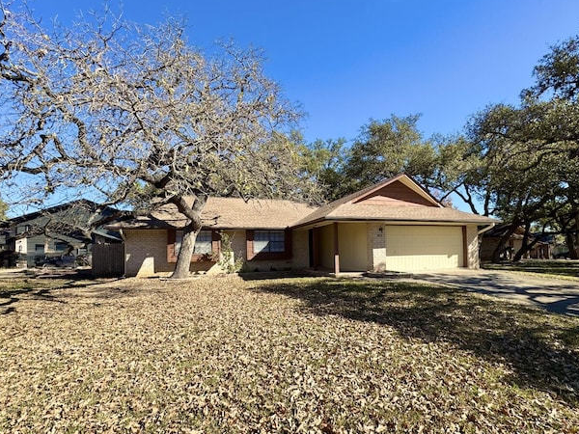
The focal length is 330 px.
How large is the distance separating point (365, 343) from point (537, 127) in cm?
898

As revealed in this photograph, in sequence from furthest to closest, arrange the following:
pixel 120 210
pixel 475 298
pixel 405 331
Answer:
pixel 120 210 → pixel 475 298 → pixel 405 331

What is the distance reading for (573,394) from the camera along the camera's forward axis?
12.7 ft

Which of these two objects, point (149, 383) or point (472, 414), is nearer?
point (472, 414)

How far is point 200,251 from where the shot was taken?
16.4 meters

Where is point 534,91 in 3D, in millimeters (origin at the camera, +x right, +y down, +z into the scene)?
(8296, -4271, 11262)

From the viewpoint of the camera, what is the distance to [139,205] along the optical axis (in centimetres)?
1367

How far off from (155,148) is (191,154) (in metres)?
0.91

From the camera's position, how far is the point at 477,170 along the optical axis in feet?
75.4

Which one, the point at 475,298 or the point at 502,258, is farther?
the point at 502,258

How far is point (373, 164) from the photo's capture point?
26856 mm

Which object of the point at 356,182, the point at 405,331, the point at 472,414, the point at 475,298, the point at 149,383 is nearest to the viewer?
the point at 472,414

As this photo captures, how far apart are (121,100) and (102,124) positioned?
69 cm

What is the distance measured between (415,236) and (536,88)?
7.45 metres

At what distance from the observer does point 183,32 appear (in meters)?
8.56

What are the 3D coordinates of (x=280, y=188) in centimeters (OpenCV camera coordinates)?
(-32, -101, 1173)

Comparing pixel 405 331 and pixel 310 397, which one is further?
pixel 405 331

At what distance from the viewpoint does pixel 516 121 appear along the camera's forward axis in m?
11.5

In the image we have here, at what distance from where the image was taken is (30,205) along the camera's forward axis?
303 inches

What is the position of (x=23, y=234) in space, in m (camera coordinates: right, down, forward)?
(-10.53, 0.71, 13.14)

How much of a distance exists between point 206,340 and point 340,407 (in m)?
3.01

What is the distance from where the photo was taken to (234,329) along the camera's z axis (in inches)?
257

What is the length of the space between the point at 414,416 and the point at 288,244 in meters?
14.5
